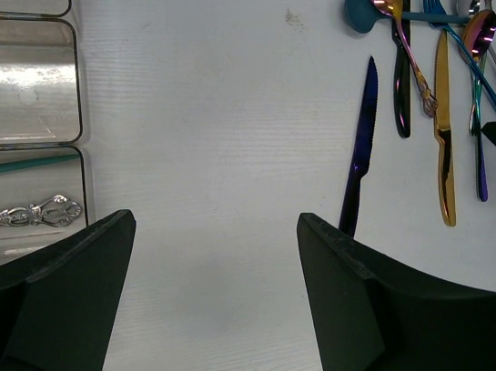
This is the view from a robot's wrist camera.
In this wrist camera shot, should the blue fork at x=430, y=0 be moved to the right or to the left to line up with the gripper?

left

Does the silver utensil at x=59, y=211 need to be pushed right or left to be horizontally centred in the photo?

right

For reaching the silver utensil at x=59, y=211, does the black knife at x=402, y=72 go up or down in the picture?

down

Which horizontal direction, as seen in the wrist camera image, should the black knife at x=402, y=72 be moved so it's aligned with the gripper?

left

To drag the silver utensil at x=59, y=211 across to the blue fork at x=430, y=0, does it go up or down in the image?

up

